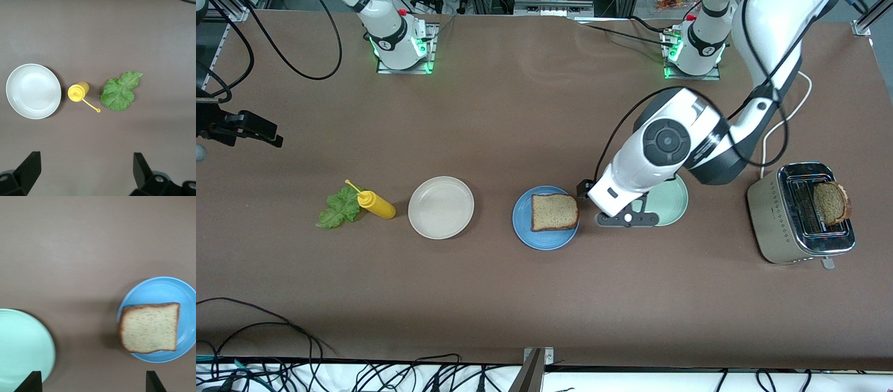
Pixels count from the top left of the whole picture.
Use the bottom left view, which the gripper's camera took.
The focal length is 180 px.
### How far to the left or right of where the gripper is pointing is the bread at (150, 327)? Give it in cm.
right: 10.8 centimeters

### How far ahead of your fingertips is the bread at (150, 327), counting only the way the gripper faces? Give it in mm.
about 226 millimeters

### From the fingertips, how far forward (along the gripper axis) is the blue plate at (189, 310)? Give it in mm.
about 254 millimeters

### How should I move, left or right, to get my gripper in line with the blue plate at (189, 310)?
right

